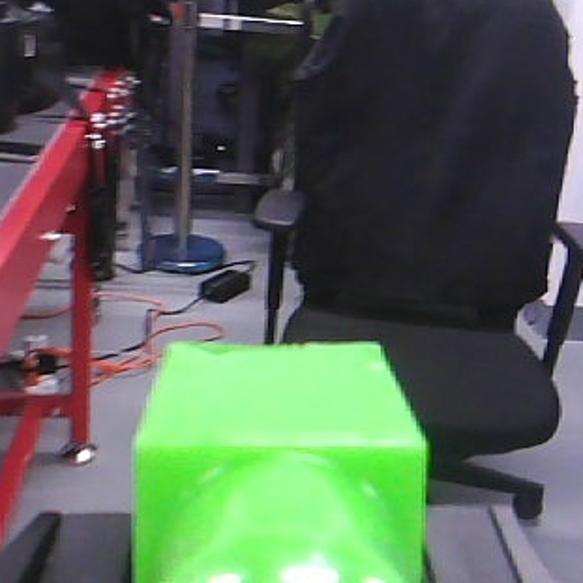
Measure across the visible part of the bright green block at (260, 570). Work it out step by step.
Physical size ≈ 3.0 cm
Edge pixels: (132, 570), (424, 570)
Size in pixels = 424 − 132 = 292 px
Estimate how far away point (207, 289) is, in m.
2.786
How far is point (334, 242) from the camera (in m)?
1.881
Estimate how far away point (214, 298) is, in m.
2.800
